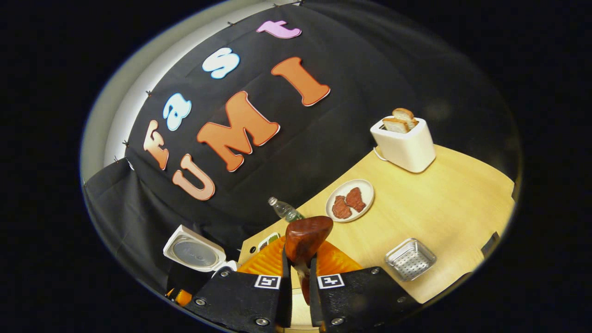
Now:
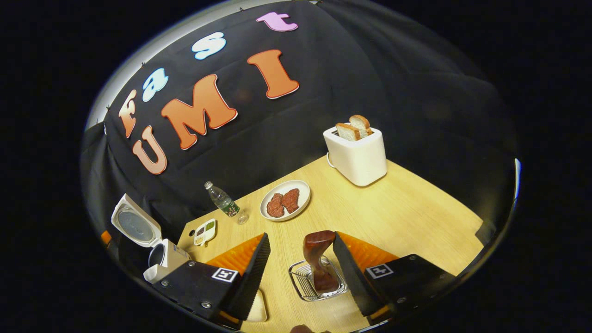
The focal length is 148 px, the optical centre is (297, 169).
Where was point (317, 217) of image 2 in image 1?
[386, 209]
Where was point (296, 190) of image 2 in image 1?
[357, 189]
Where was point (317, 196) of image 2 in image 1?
[379, 190]
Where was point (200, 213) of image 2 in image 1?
[255, 230]
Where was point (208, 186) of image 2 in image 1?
[272, 201]
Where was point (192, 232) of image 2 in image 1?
[253, 249]
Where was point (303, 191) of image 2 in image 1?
[365, 188]
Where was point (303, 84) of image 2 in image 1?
[333, 86]
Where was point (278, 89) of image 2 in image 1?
[312, 95]
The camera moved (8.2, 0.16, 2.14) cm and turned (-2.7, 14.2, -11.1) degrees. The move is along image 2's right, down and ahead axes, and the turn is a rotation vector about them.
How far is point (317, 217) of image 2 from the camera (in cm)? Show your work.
Same point in image 1: (386, 209)
Lens distortion: too large to triangulate
Depth ≈ 39.6 cm
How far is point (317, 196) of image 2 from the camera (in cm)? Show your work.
Same point in image 1: (379, 190)
Lens distortion: too large to triangulate
Depth ≈ 48.2 cm
